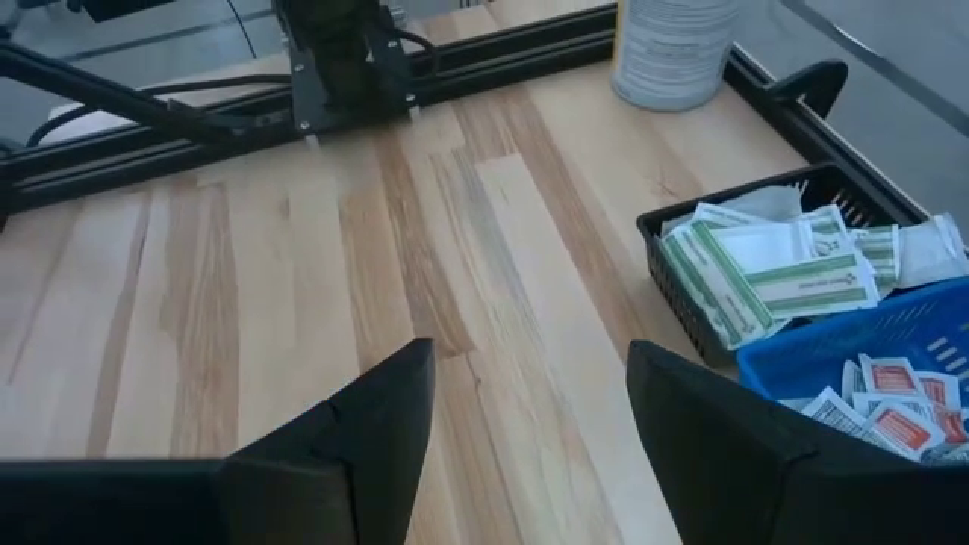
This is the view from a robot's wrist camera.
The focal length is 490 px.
Query: I want to know the distance between the gripper fingertips and the blue bin at (916, 326). (Unit: mm) A rough figure will do. Digits only.
Result: 318
